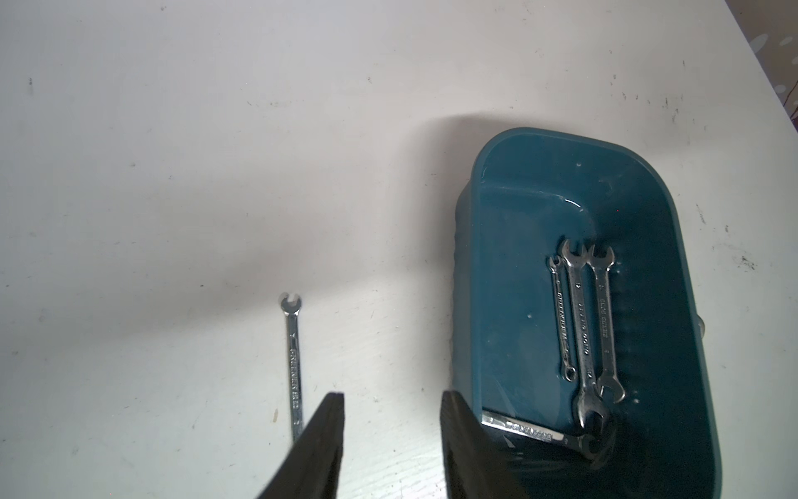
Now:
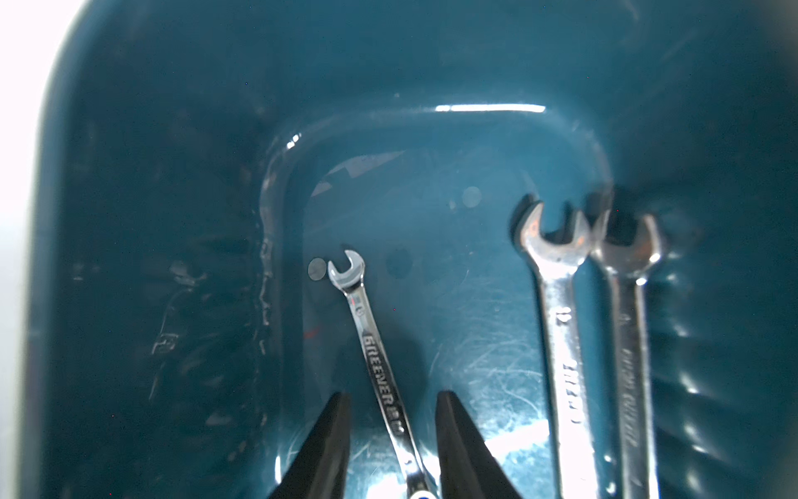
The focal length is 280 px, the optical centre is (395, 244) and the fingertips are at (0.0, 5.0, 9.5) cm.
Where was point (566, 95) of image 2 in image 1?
[578, 197]
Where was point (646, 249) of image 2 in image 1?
[610, 259]
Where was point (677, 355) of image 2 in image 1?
[620, 300]
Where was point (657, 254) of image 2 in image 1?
[613, 262]
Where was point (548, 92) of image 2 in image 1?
[571, 194]
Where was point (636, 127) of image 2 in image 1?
[605, 214]
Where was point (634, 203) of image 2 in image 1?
[604, 242]
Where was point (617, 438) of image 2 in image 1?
[599, 335]
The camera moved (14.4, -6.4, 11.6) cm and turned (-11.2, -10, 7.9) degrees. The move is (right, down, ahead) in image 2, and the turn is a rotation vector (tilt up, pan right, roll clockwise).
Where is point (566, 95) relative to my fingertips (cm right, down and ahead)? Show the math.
Same point in image 1: (578, 197)
Lens distortion: small
Corrected for the turn = (578, 197) rotated by (11.2, 10, -7.9) degrees = (660, 91)
Parallax in x = 660 − 566 = 94 px
Pixels from centre = 660 − 395 = 265 px
Depth = (focal length × move right − pixels from centre × move ahead) / parallax = (280 × 14.4 − 265 × 11.6) / 94 = (4032 − 3074) / 94 = 958 / 94 = 10.2 cm
Right of the camera ≈ 6.2 cm
Down from the camera ≈ -5.1 cm
From the fingertips = (right, down, depth) − fingertips = (6.2, -5.1, 10.2) − (0.0, 5.0, 9.5) = (6.2, -10.1, 0.7) cm
Would the fingertips close on that exact spot? no
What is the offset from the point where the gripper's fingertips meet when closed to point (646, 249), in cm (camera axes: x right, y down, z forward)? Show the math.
Same point in image 1: (610, 259)
Lens distortion: small
Corrected for the turn = (610, 259) rotated by (11.2, 10, -7.9) degrees = (703, 162)
Parallax in y = 162 − 249 = -87 px
Pixels from centre = 162 − 244 = -82 px
Depth = (focal length × move down − pixels from centre × move ahead) / parallax = (280 × (-6.4) − (-82) × 11.6) / (-87) = (-1792 − (-951.2)) / (-87) = -840.8 / (-87) = 9.7 cm
Right of the camera = (x − centre x) × depth / focal length = (646 − 395) × 9.7 / 280 = 8.7 cm
Down from the camera = (y − centre y) × depth / focal length = (249 − 244) × 9.7 / 280 = 0.2 cm
From the fingertips = (right, down, depth) − fingertips = (8.7, 0.2, 9.7) − (0.0, 5.0, 9.5) = (8.7, -4.8, 0.2) cm
Would the fingertips close on that exact spot? no
